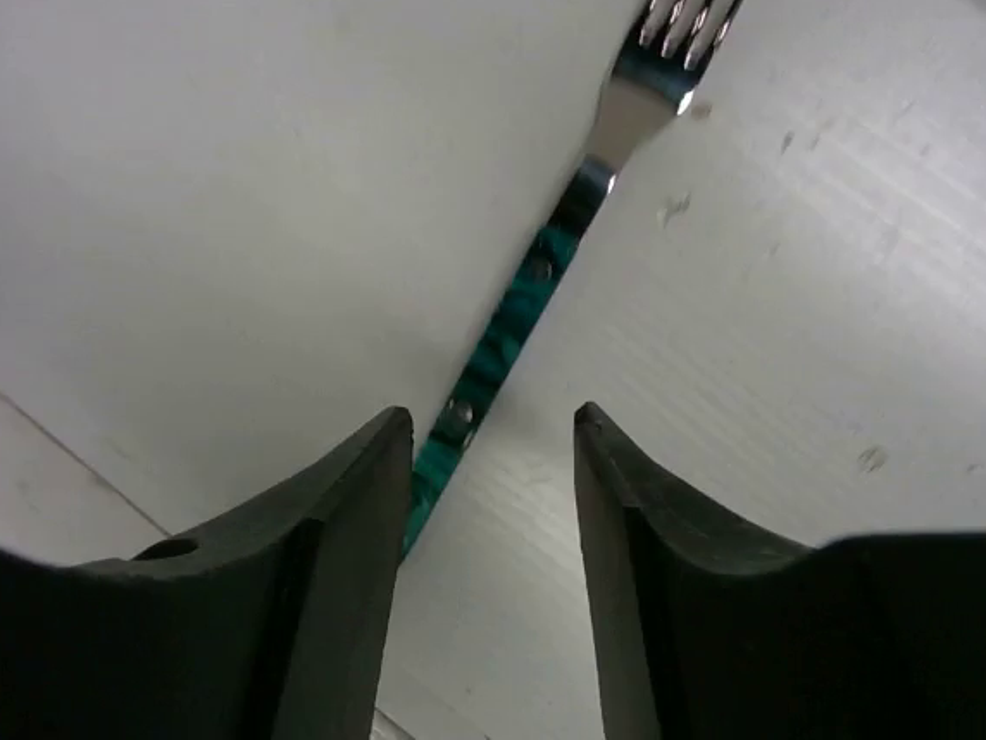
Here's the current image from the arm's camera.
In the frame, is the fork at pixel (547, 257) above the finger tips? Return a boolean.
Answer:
true
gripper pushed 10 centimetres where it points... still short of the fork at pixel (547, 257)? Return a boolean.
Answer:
false
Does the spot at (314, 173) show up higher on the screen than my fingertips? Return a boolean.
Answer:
true
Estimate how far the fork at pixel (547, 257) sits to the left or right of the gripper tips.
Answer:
1.4 centimetres right
